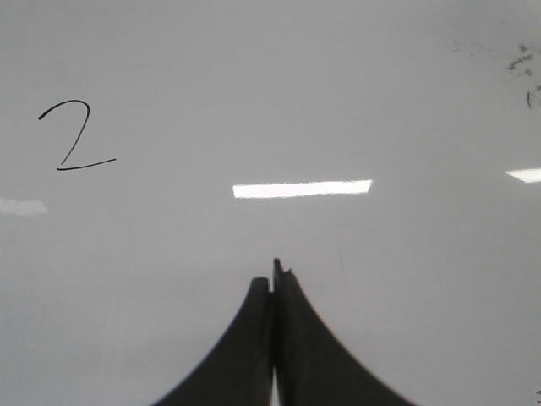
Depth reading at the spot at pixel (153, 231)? 0.364 metres
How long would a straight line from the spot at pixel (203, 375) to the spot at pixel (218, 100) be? 0.328 metres
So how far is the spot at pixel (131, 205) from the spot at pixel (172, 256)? 0.058 metres
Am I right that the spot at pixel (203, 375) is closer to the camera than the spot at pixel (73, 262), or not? yes
